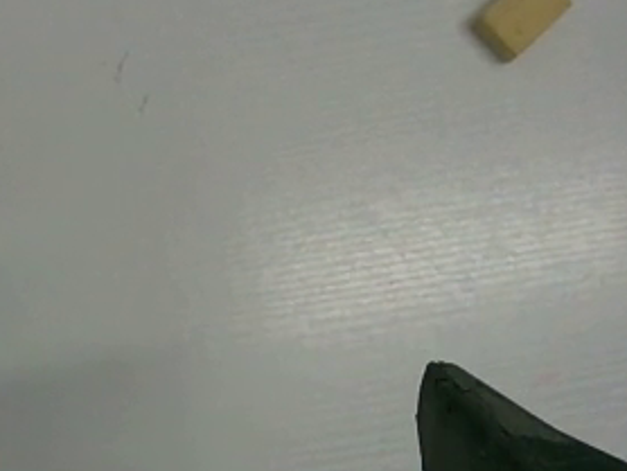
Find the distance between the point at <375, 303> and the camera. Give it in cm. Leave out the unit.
34.6
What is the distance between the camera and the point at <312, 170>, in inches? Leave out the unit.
13.6
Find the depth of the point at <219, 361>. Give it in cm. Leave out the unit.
33.3
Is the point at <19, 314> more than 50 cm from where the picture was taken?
no
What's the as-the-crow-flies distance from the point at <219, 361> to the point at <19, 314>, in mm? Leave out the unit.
77
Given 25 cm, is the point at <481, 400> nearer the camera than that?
yes
